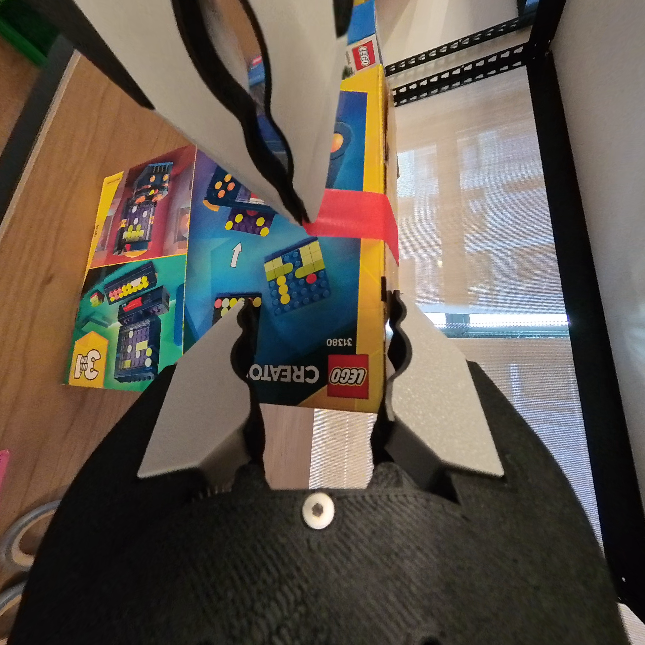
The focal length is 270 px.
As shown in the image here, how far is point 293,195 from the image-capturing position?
106 mm

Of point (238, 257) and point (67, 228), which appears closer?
point (238, 257)

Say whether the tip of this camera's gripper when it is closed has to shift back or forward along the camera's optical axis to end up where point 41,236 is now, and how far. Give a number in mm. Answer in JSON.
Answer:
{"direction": "forward", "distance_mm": 59}

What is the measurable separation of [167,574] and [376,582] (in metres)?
0.033

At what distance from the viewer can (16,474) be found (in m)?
0.195

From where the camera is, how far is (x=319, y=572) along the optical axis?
1.69 inches

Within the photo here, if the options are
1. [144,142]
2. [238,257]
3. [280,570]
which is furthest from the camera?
[144,142]

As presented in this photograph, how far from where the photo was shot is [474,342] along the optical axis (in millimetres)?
607

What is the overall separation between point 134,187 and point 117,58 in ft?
0.647

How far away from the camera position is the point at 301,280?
0.480 ft

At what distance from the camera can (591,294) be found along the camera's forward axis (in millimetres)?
540

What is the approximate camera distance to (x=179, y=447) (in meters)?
0.065

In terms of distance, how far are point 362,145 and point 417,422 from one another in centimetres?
14.6

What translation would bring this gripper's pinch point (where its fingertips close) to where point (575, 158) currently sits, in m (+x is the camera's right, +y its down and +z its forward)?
(0.569, -0.356, 0.454)

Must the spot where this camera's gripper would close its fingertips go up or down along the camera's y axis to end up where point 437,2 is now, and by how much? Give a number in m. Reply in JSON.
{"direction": "up", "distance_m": 1.076}

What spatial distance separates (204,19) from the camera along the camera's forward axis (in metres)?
0.081

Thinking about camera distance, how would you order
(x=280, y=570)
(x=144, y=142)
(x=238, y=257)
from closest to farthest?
(x=280, y=570), (x=238, y=257), (x=144, y=142)

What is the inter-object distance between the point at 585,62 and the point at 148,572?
970mm

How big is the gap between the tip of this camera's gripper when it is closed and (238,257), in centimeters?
5.8

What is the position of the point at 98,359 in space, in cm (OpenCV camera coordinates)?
(-16.7, 2.8, 20.2)

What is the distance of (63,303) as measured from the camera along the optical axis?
0.733 ft

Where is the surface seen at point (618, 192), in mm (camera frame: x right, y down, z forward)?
(516, -226, 472)

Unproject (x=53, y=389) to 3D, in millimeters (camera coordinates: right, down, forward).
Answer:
(-214, 53, 216)

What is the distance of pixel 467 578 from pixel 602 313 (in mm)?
713

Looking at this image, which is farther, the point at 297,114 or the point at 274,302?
the point at 274,302

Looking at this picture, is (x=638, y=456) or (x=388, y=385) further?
(x=638, y=456)

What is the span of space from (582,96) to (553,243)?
0.309m
